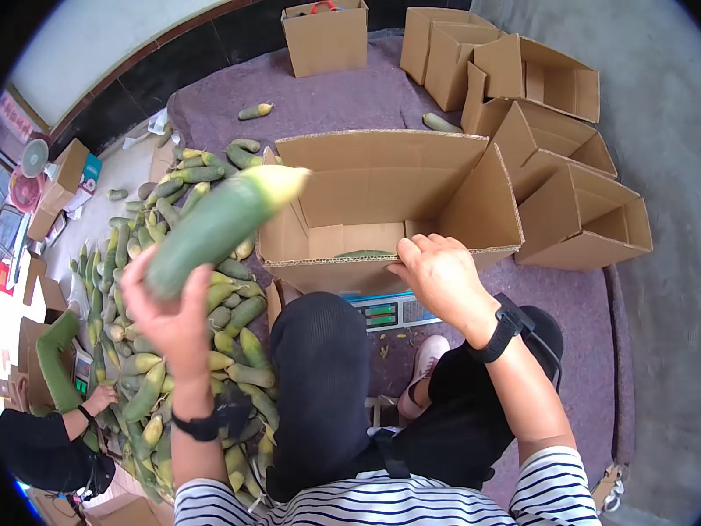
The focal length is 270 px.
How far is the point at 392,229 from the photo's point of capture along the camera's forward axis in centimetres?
67.5

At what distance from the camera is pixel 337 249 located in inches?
25.86

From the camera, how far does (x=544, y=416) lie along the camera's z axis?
0.219 meters

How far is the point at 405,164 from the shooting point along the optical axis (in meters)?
0.438

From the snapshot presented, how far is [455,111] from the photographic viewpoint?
90.2cm

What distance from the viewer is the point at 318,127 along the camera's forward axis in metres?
0.932

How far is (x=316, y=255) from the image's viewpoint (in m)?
0.662

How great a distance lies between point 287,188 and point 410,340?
0.579 metres

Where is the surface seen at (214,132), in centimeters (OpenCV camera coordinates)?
(-59.6, -56.3, 96.3)

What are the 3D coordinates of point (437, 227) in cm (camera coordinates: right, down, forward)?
(21.8, -9.1, 65.5)

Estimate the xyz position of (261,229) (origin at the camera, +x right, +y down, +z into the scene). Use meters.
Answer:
(-0.111, -0.042, 0.320)

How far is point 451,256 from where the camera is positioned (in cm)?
27.2

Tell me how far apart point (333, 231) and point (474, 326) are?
1.530 feet

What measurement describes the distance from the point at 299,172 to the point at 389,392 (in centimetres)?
61.0

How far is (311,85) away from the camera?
3.286ft

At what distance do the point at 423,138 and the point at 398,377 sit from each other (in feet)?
1.925
